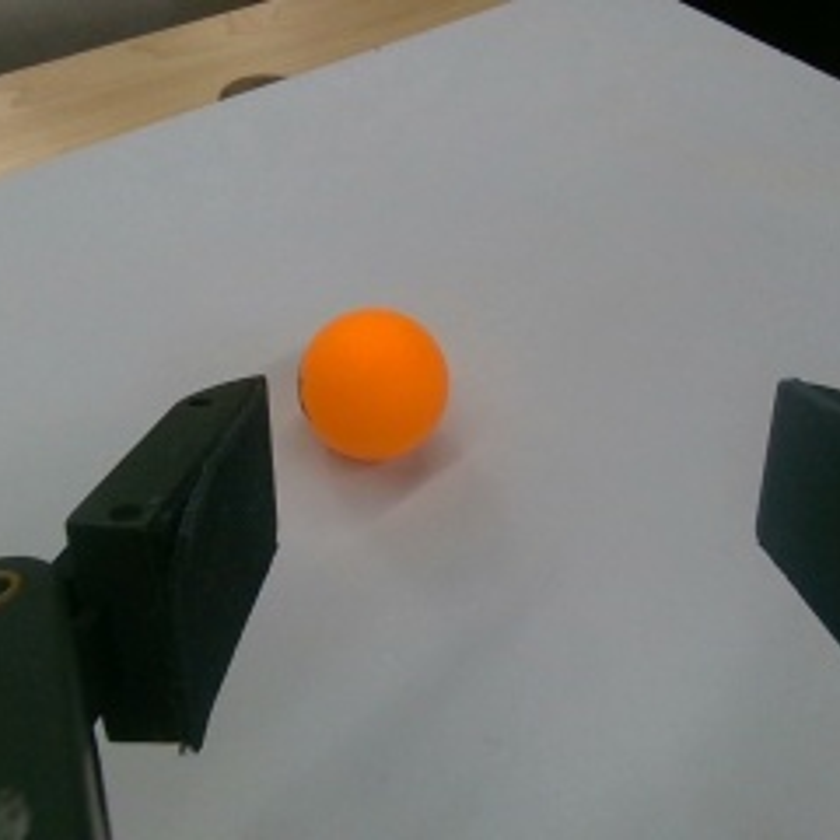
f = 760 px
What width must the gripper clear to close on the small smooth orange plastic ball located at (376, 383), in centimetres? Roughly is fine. approx. 4 centimetres
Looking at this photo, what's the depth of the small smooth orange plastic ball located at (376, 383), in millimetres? approx. 191 millimetres
